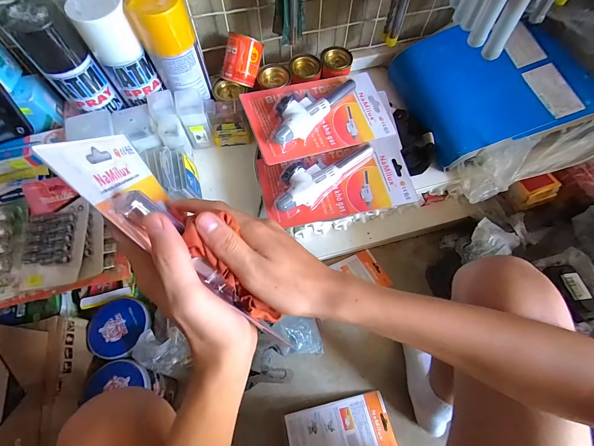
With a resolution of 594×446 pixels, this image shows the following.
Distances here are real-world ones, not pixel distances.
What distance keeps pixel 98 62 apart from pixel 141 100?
0.203ft

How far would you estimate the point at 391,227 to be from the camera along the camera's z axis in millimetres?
782

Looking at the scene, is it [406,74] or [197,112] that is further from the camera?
[406,74]

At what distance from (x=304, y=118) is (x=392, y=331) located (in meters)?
0.295

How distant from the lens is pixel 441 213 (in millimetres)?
791

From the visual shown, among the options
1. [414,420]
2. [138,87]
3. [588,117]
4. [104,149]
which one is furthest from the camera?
[414,420]

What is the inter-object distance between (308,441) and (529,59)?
816mm

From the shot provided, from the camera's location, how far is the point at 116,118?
1.349ft

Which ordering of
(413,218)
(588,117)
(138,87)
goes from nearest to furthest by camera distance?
(138,87)
(588,117)
(413,218)

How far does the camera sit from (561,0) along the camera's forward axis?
1.340 ft

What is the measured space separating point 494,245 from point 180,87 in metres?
0.659

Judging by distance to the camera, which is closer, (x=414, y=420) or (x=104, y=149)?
(x=104, y=149)

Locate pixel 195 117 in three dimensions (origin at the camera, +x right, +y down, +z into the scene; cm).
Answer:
(-15.3, -15.9, 43.9)

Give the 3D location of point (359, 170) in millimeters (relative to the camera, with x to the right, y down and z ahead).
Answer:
(97, -82, 448)

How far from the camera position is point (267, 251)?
9.16 inches

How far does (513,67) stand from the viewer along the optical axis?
0.488m

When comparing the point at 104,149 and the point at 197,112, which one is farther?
the point at 197,112

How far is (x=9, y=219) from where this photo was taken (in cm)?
38.4

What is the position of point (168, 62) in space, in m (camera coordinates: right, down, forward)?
(-0.170, -0.212, 0.384)

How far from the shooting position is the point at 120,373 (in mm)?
541

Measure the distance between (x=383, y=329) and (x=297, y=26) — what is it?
421 mm

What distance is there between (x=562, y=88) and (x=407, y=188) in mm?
328

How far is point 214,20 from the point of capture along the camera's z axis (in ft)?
1.518
